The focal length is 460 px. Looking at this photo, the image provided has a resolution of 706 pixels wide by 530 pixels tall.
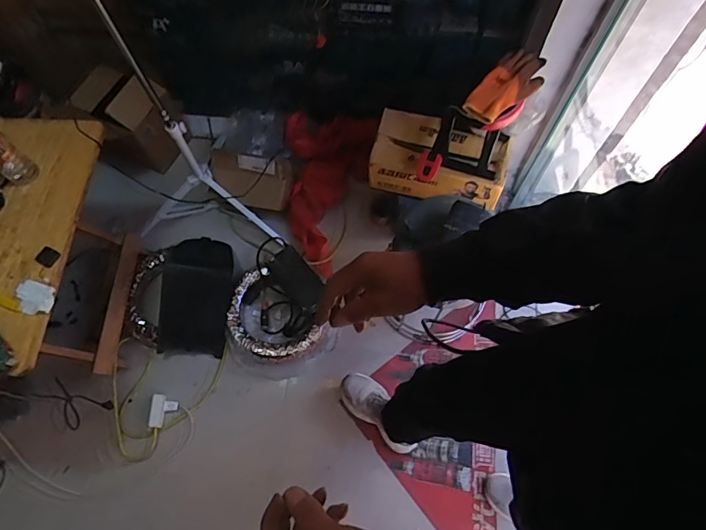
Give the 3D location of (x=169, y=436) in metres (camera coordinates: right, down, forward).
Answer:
(-0.554, 0.518, 1.386)

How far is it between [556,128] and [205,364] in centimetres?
131.3

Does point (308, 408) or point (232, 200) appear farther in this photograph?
point (232, 200)

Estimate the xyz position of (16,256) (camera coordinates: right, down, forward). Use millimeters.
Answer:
(-756, -19, 1036)

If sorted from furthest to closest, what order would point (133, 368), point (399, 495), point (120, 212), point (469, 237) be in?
point (120, 212)
point (133, 368)
point (399, 495)
point (469, 237)

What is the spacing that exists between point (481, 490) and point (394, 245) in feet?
2.416

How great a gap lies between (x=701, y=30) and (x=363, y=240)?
1.224 m

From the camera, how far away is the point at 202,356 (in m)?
1.473

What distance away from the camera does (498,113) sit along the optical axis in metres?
1.083

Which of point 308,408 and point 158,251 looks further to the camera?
point 158,251

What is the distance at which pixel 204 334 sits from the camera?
1.536 metres

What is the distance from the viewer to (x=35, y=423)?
137.9 centimetres

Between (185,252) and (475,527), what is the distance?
1241mm

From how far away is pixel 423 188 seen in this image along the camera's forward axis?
4.708 feet

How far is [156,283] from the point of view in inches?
58.91

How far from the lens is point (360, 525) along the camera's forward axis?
52.14 inches

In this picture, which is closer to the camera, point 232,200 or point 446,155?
point 446,155

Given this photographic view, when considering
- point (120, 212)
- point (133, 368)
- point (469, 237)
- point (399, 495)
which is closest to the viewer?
point (469, 237)

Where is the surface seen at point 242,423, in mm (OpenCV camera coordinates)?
(-342, 490, 1418)

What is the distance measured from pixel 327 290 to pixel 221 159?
3.788 feet

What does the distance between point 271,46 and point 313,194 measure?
0.512 metres

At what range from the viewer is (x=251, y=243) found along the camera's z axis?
1.634 metres

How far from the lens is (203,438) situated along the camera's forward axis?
4.586 feet
